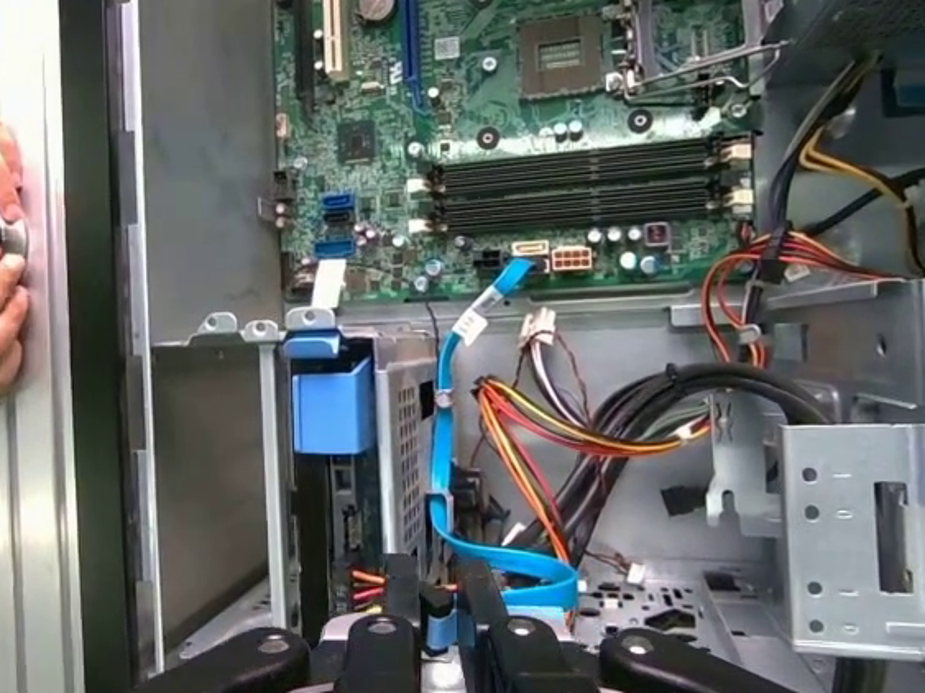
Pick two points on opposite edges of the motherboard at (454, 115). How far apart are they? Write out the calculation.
Physical span ≈ 24.4 cm
Edges: (276, 115), (751, 115)
Span in the image = 751 - 276 = 475 px
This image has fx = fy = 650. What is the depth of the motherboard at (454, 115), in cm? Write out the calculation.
Depth = focal length · physical span / span in the image = 650 · 24.4 / 475 = 33.4 cm
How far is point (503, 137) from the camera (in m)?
0.337
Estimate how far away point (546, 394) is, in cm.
31.2
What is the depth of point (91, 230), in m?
0.217
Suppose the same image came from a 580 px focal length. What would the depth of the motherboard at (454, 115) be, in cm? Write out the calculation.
Depth = focal length · physical span / span in the image = 580 · 24.4 / 475 = 29.8 cm
